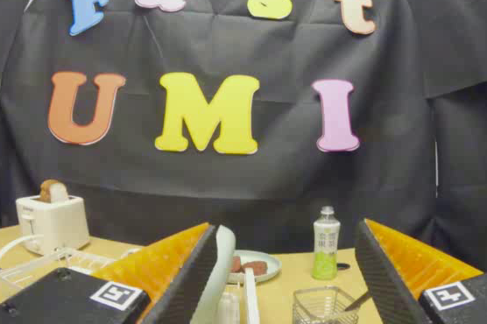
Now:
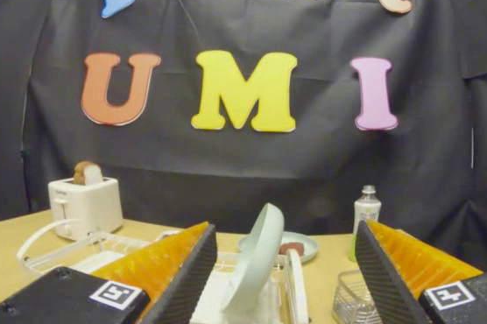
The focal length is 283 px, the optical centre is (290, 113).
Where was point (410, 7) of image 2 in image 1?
[373, 28]
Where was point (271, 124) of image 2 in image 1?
[233, 146]
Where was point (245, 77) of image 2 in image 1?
[208, 99]
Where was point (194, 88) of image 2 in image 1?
[158, 110]
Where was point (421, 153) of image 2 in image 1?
[384, 173]
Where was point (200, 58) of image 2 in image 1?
[163, 80]
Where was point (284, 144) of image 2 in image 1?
[245, 165]
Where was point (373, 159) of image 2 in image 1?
[335, 180]
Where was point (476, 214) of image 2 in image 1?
[442, 230]
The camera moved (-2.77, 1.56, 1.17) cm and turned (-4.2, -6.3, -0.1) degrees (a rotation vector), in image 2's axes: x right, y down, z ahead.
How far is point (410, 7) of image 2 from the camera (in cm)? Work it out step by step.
In image 1: (373, 28)
Lens distortion: too large to triangulate
Estimated depth ≈ 107.4 cm
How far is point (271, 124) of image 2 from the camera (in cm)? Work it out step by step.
In image 1: (233, 146)
Lens distortion: too large to triangulate
Estimated depth ≈ 94.8 cm
